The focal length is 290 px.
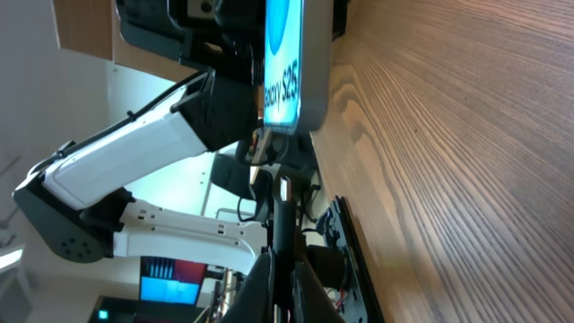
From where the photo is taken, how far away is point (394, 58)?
0.507 meters

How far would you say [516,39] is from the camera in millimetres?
292

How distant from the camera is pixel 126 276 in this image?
3908mm

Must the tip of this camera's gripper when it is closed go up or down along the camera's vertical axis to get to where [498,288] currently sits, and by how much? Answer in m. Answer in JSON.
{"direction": "down", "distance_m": 0.078}

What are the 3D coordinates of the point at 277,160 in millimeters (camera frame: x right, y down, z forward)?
(-48, -6, 2135)

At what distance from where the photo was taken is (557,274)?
0.712ft

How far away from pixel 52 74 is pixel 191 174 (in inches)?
68.12

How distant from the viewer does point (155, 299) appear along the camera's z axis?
1710 mm

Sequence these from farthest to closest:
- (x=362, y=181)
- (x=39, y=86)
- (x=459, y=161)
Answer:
(x=39, y=86) > (x=362, y=181) > (x=459, y=161)

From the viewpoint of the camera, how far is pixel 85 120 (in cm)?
324.5

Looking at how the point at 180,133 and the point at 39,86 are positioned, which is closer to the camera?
the point at 180,133

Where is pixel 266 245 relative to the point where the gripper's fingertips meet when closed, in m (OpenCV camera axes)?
(-0.025, 0.085, 0.320)

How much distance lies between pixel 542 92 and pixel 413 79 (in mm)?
199

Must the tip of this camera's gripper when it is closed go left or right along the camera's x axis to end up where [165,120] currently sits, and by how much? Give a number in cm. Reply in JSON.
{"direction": "left", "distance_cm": 10.6}

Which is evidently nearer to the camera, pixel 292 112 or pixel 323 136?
pixel 292 112

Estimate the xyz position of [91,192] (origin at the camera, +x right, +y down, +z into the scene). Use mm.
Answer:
(-207, 34, 311)

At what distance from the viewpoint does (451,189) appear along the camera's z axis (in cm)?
32.8

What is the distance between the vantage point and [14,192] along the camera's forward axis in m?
0.296

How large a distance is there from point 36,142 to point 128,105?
1131 millimetres

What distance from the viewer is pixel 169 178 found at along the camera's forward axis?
135.20 inches

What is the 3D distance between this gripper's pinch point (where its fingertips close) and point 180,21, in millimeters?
145

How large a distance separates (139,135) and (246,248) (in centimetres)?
21.1

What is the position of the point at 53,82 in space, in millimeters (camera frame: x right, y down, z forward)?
(-2406, -822, 3000)

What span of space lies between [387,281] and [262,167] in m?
2.072

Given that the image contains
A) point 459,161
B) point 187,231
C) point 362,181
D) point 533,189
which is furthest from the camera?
point 362,181

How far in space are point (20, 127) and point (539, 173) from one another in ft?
13.876

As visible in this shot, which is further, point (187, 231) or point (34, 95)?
point (34, 95)
